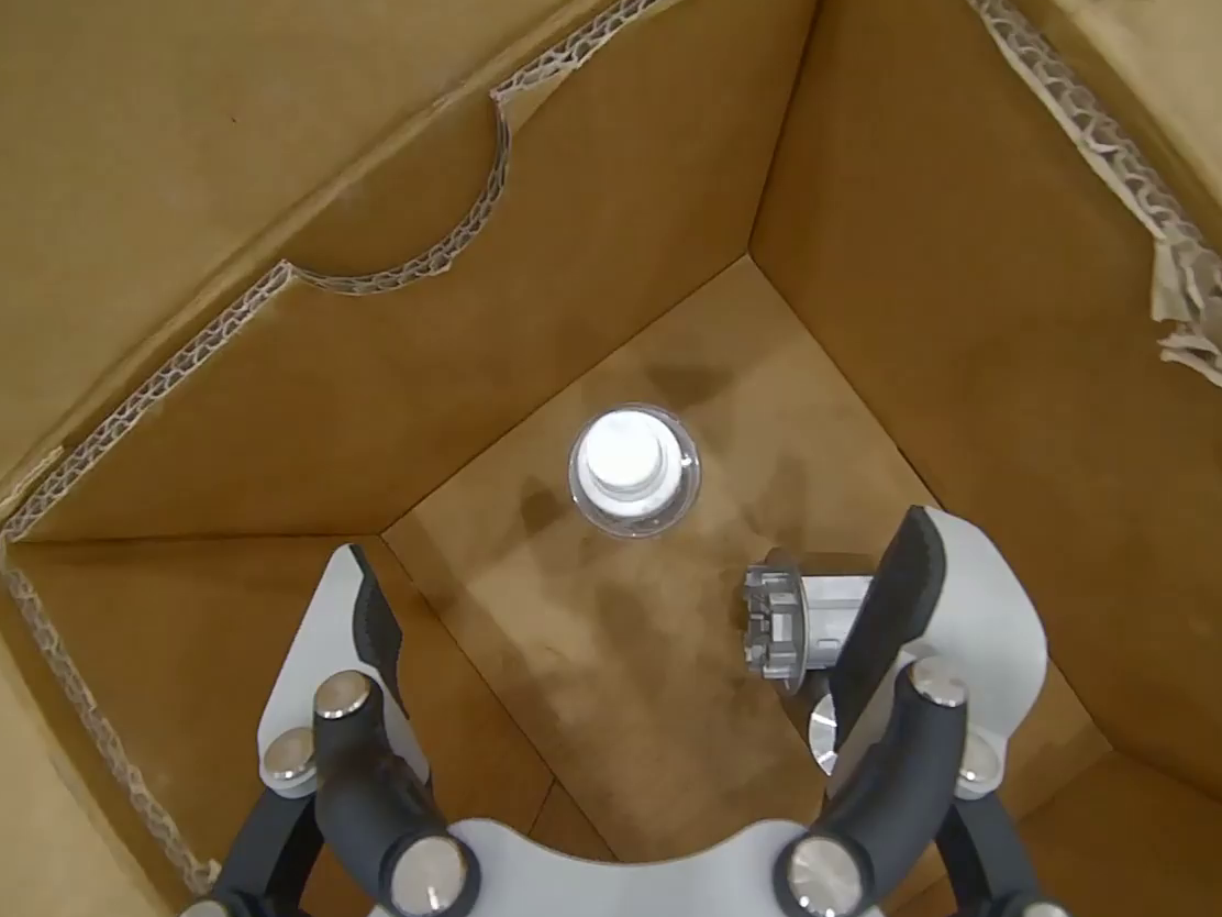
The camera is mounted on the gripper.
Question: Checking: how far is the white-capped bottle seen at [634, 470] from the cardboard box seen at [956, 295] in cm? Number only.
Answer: 14.6

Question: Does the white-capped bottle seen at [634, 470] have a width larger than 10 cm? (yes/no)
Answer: no

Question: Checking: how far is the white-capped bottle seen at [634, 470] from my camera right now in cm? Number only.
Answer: 24.8

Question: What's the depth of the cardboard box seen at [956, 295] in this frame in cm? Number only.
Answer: 15.1

